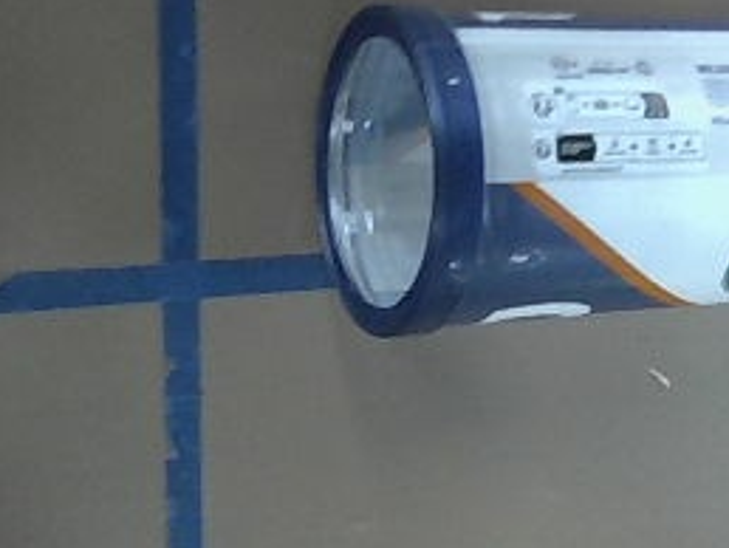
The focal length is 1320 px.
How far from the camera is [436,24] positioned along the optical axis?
0.294 metres

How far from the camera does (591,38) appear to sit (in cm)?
30.7

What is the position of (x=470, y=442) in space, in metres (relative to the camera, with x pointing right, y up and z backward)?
(0.030, -0.048, -0.378)

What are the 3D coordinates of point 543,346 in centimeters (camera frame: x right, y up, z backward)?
(5.2, -2.1, -38.3)

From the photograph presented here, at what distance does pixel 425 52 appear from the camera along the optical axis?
11.30 inches

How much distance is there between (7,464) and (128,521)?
3.5 cm

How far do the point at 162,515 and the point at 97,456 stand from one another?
0.080 feet

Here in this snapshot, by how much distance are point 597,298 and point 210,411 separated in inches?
4.18

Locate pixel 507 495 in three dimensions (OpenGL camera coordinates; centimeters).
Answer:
(4.2, -6.5, -38.5)

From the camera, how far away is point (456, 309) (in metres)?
0.298

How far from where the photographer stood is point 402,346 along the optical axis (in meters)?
0.366

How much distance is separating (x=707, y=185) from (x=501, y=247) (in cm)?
5.4

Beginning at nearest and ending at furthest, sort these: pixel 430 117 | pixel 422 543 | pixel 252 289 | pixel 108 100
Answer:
pixel 430 117
pixel 108 100
pixel 252 289
pixel 422 543

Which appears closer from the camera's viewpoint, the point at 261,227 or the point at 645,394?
the point at 261,227

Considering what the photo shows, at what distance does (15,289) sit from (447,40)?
122 mm

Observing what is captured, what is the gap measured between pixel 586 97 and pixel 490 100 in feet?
0.078

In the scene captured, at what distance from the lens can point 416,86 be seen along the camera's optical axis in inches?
11.99

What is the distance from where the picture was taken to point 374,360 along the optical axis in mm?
363

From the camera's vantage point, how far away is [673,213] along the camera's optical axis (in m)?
0.304

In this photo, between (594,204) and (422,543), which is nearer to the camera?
(594,204)

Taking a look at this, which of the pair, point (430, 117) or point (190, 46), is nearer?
point (430, 117)

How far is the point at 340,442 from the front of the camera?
36.2cm

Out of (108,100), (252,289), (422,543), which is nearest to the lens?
(108,100)
